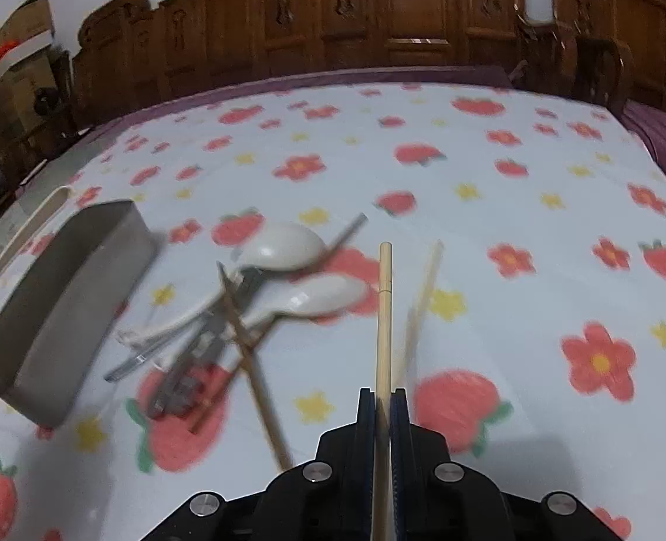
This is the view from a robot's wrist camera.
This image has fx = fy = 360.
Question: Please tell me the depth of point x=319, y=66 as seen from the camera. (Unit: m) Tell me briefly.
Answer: The depth of point x=319, y=66 is 1.148 m.

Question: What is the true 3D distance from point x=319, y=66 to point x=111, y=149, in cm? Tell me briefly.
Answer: Point x=111, y=149 lies at a distance from point x=319, y=66 of about 79.2 cm.

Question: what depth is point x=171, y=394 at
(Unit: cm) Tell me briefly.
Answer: Point x=171, y=394 lies at roughly 19.8 cm from the camera.

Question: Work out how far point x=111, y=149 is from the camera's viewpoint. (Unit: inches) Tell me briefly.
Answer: The distance from the camera to point x=111, y=149 is 25.8 in.

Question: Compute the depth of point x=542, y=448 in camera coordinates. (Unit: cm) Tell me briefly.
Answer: Relative to the camera, point x=542, y=448 sits at a depth of 14.5 cm.

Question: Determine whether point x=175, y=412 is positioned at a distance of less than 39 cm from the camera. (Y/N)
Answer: Y.

